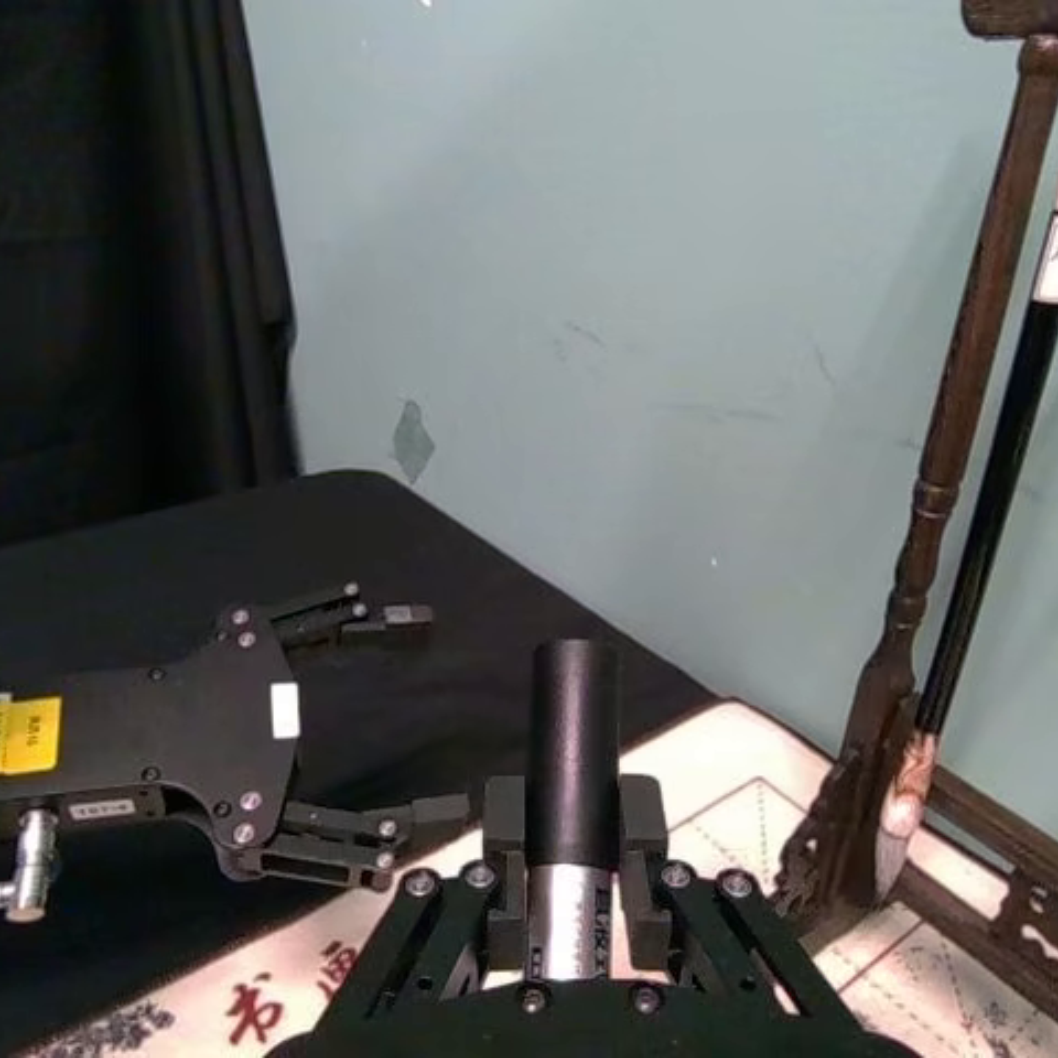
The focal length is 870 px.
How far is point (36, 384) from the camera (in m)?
0.875
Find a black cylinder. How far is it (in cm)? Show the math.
Location: (571, 772)
Edges: (571, 862), (574, 639)
Apparent size = √((574 - 571)² + (862 - 639)²) = 223 px
True size ≈ 4.1 cm
Depth = focal length · true size / apparent size = 870 · 4.1 / 223 = 16.0 cm
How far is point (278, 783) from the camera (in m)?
0.260
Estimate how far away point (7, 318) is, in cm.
83.8
